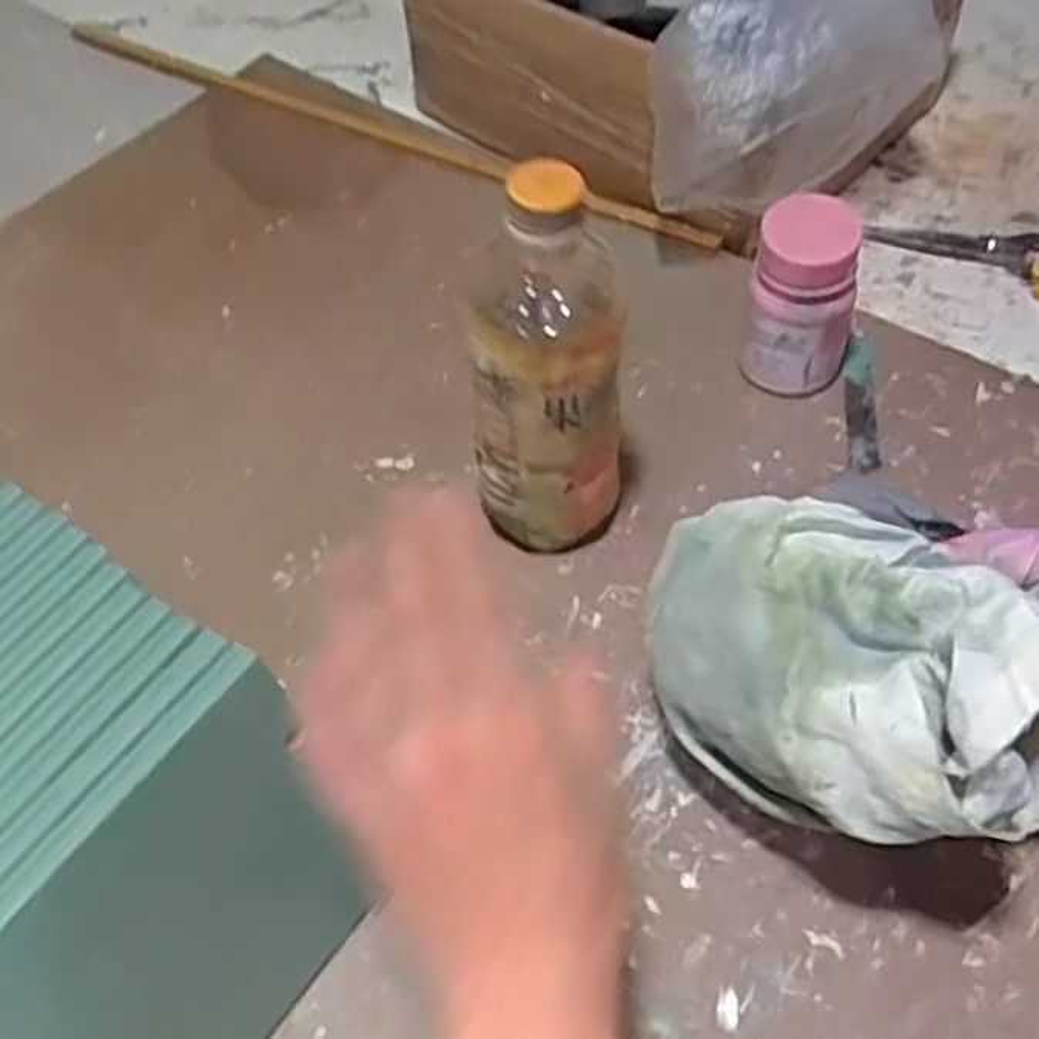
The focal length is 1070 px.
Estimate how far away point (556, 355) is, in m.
0.463
